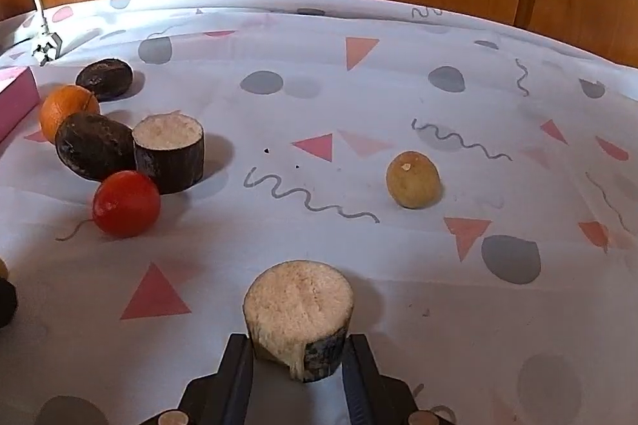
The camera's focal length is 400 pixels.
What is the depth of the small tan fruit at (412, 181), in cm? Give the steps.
True size ~ 2.7 cm
Opposite edges: (405, 151), (419, 208)
Size in the image = sqrt((419 - 405)**2 + (208 - 151)**2) = 59 px
Distance from the camera = focal length * true size / size in the image = 400 * 2.7 / 59 = 18.3 cm
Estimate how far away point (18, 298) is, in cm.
13.6
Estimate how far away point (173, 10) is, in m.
0.381
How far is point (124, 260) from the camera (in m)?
0.155
